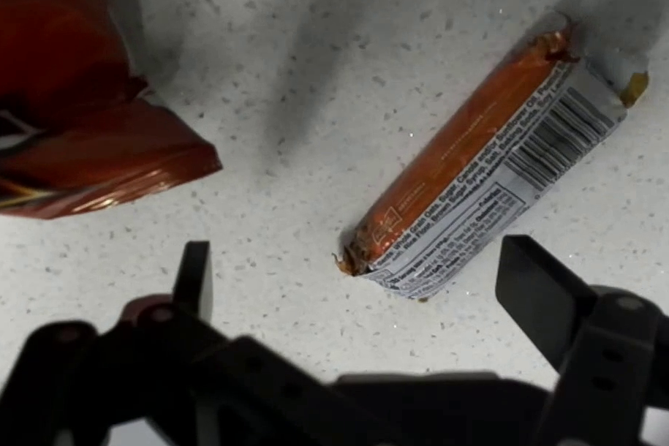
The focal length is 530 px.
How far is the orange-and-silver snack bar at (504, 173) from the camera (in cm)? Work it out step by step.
Actual size ≈ 4.2 cm
Edge pixels: (449, 120), (535, 202)
Size in the image = √((535 − 449)² + (202 − 120)²) = 119 px
Depth = focal length × actual size ÷ size in the image = 530 × 4.2 ÷ 119 = 18.7 cm
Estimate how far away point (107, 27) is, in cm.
15.6
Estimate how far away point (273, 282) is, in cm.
23.0
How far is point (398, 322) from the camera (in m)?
0.250
